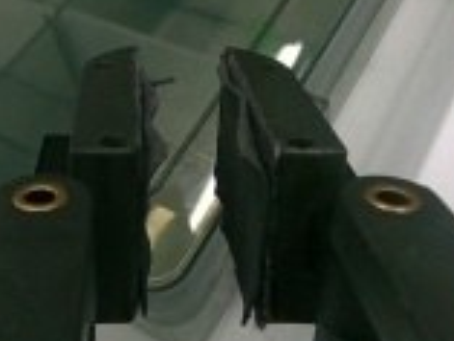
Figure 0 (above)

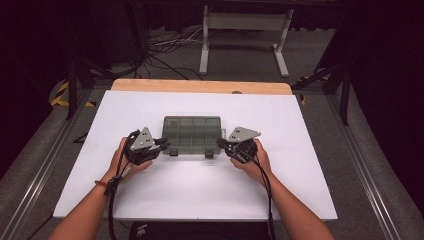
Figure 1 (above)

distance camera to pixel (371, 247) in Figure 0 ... 70 millimeters.
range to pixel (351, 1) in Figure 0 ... 142 millimeters.
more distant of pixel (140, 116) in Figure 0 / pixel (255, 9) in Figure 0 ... Pixel (255, 9) in Figure 0.
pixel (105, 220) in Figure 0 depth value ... 80 millimeters.
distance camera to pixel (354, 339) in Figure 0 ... 80 millimeters.
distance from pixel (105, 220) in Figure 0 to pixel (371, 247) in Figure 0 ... 33 millimeters.
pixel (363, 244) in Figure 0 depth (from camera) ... 71 millimeters.
